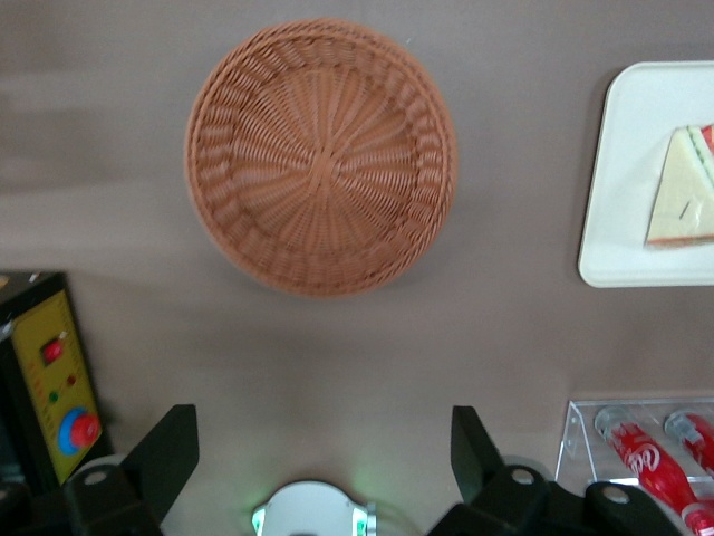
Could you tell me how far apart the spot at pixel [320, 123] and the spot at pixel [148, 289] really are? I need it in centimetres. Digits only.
31.6

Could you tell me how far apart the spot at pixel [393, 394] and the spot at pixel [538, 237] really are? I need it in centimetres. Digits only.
29.8

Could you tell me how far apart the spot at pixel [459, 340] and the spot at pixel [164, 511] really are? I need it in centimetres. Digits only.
51.9

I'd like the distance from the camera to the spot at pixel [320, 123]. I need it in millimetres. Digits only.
489

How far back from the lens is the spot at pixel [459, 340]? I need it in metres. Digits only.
0.602

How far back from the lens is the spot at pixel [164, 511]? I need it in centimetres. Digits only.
12.1

